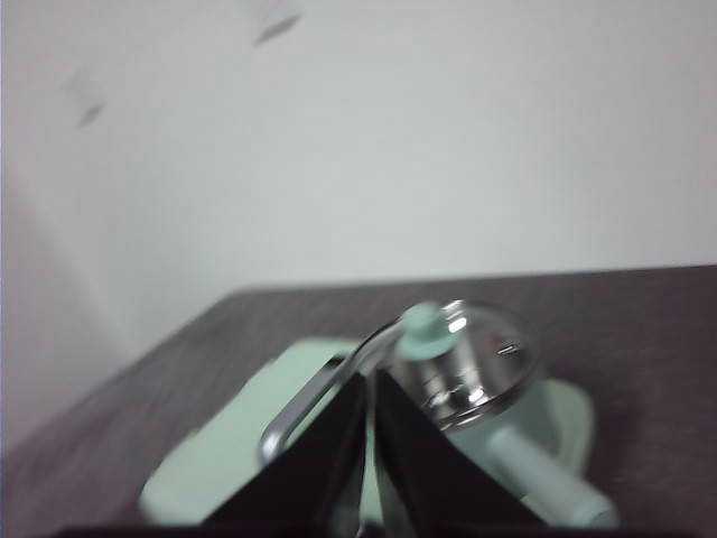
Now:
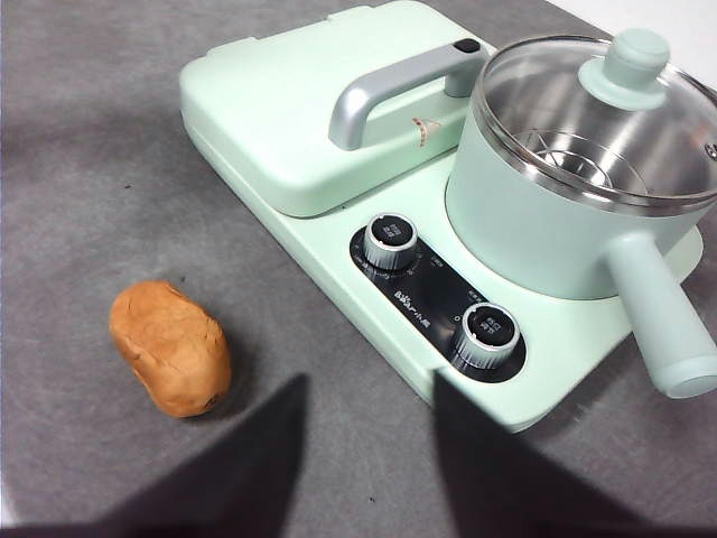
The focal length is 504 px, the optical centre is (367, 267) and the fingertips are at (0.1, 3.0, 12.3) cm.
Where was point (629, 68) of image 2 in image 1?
[422, 332]
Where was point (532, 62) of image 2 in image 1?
[372, 356]
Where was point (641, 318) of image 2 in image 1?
[540, 495]
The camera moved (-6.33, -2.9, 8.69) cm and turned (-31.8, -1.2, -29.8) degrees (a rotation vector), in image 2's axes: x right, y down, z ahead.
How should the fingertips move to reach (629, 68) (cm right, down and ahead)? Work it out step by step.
Same point in image 1: (422, 332)
Lens distortion: small
Without the rotation = (422, 332) rotated by (31.8, 1.2, 29.8) degrees = (471, 76)
Parallax in x = 471 − 629 = -158 px
Pixels from centre = 471 − 367 = 104 px
Depth = (focal length × move right − pixels from centre × move ahead) ÷ parallax = (504 × (-6.33) − 104 × 8.69) ÷ (-158) = (-3190.32 − 903.76) ÷ (-158) = -4094.08 ÷ (-158) = 25.9 cm
Right of the camera ≈ 13.3 cm
Down from the camera ≈ -10.1 cm
From the fingertips = (right, down, depth) − fingertips = (13.3, -10.1, 25.9) − (0.1, 3.0, 12.3) = (13.2, -13.1, 13.6) cm
Would closing now pinch that exact spot? no
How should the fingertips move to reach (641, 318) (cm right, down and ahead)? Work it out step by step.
Same point in image 1: (540, 495)
Lens distortion: small
Without the rotation = (540, 495) rotated by (31.8, 1.2, 29.8) degrees = (477, 264)
Parallax in x = 477 − 641 = -164 px
Pixels from centre = 477 − 367 = 110 px
Depth = (focal length × move right − pixels from centre × move ahead) ÷ parallax = (504 × (-6.33) − 110 × 8.69) ÷ (-164) = (-3190.32 − 955.9) ÷ (-164) = -4146.22 ÷ (-164) = 25.3 cm
Right of the camera ≈ 13.6 cm
Down from the camera ≈ 2.6 cm
From the fingertips = (right, down, depth) − fingertips = (13.6, 2.6, 25.3) − (0.1, 3.0, 12.3) = (13.5, -0.4, 13.0) cm
Would closing now pinch that exact spot? no
